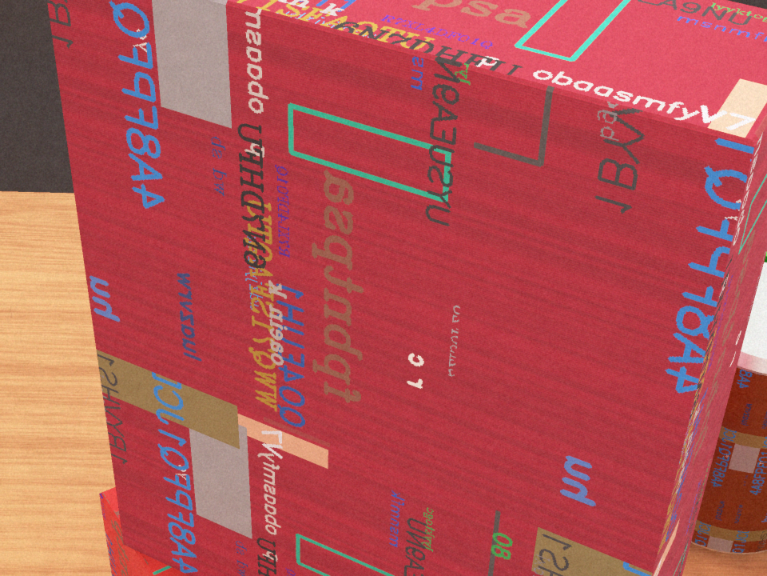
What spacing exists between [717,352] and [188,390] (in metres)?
0.15

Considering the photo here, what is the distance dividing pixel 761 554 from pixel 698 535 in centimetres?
3.1

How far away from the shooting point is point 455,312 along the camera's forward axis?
295 millimetres

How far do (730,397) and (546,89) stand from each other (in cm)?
28.2

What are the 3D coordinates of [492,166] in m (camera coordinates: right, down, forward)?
(0.023, -0.026, 0.268)

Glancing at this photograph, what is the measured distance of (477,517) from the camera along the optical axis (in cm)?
33.0

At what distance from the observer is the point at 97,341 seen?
0.37m

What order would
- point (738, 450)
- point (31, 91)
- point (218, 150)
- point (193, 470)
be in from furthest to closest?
point (31, 91) → point (738, 450) → point (193, 470) → point (218, 150)

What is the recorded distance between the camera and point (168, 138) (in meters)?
0.31

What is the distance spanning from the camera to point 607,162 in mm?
254

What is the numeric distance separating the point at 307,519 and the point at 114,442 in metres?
0.07

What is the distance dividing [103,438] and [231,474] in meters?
0.24

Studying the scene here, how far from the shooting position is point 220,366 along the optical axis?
348 millimetres

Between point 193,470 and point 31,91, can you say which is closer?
point 193,470

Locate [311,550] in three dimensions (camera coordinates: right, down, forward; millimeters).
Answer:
(-21, 77, 373)

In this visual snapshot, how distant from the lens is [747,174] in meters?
0.24

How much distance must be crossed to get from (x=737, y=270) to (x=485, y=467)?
84mm

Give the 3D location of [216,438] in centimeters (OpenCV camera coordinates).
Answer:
(-4.9, 4.4, 36.7)

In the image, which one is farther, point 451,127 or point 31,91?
point 31,91

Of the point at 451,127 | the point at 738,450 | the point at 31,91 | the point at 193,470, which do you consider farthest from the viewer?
the point at 31,91

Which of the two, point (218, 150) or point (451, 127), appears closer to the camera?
point (451, 127)

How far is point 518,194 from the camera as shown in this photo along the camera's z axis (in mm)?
269

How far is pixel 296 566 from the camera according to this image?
38.1 centimetres
